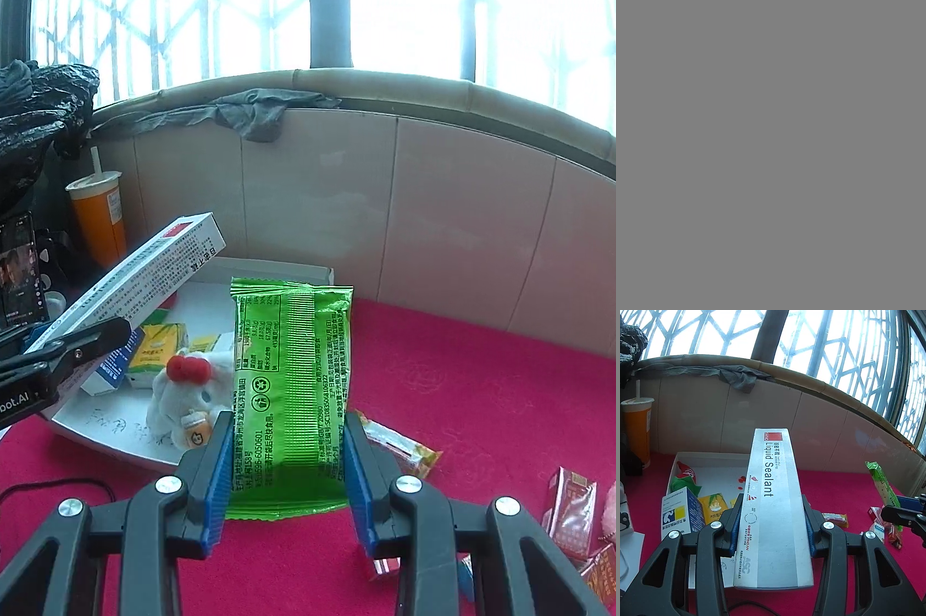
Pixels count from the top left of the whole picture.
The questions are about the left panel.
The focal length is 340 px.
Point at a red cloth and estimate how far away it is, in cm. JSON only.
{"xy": [512, 399], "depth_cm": 30.9}
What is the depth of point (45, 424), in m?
0.286
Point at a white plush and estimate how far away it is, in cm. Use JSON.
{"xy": [188, 395], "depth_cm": 23.9}
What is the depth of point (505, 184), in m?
0.305
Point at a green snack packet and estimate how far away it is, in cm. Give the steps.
Pixel: (293, 378)
Endpoints: (232, 399), (347, 402)
Span in the image = √((347 − 232)² + (402 − 399)²) = 115 px
Actual span ≈ 4.0 cm
Distance = focal length × actual span / span in the image = 340 × 4.0 / 115 = 11.8 cm
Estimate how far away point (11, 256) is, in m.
0.334
